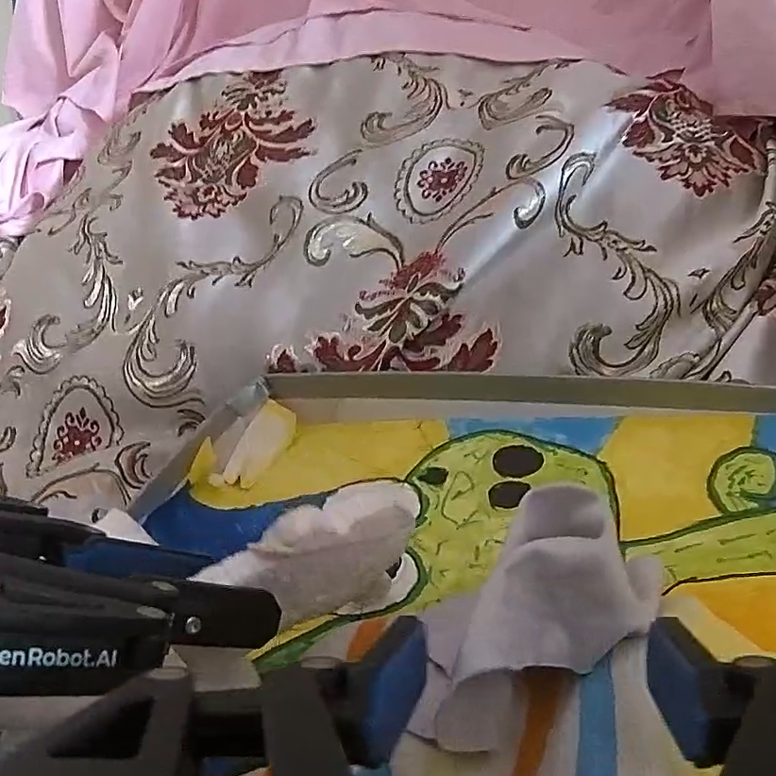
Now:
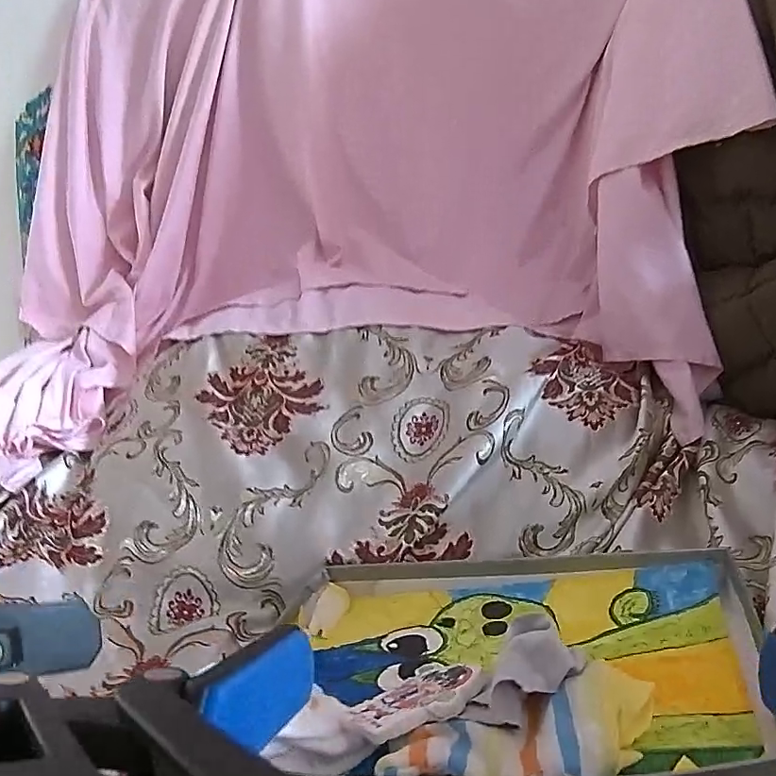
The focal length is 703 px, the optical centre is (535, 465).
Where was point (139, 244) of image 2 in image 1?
out of view
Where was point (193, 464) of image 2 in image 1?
[123, 236]
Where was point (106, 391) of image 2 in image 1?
[66, 164]
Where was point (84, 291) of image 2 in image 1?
[71, 61]
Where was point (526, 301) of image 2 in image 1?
[610, 47]
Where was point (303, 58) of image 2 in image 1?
out of view
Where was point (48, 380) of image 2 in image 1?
[0, 159]
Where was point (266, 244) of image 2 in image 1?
out of view
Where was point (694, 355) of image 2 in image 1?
out of view
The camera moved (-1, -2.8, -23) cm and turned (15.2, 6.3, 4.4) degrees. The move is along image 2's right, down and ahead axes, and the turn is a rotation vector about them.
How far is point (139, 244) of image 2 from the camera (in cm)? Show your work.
Same point in image 1: out of view, so can't triangulate
Depth ≈ 94.6 cm
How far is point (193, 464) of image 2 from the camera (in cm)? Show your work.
Same point in image 1: (123, 236)
Lens distortion: too large to triangulate
Depth ≈ 64.4 cm
